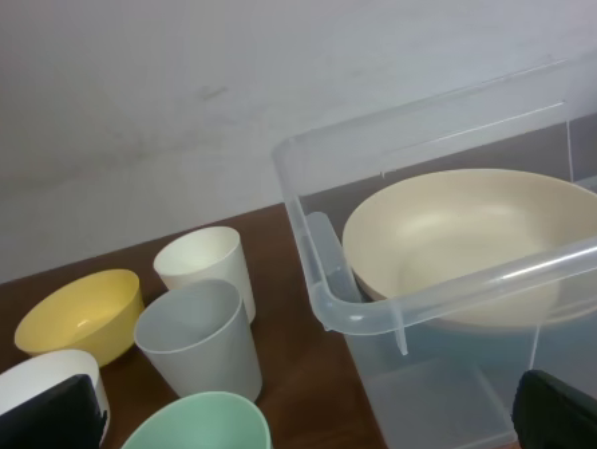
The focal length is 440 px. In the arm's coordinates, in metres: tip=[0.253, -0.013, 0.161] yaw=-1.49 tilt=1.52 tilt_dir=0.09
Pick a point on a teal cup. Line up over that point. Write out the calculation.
Teal cup: pixel (197, 442)
Going straight down, the gripper lands: below the image
Offset right in the image ≈ -0.090 m
Offset up in the image ≈ 0.085 m
Image right, in the arm's axes = (cos(yaw), sin(yaw)) = (cos(-1.49), sin(-1.49)) = (0.081, -0.997)
Image up, in the arm's axes = (-sin(yaw), cos(yaw)) = (0.997, 0.081)
Move = offset right × image right + offset up × image up = -0.090 × (0.081, -0.997) + 0.085 × (0.997, 0.081) = (0.077, 0.097) m
Goal = tip + move = (0.253, -0.013) + (0.077, 0.097) = (0.330, 0.084) m
Length of the move = √(0.077² + 0.097²) = 0.124 m
Lined up before the move (within 0.02 m)? 0.124 ≥ 0.02, so no
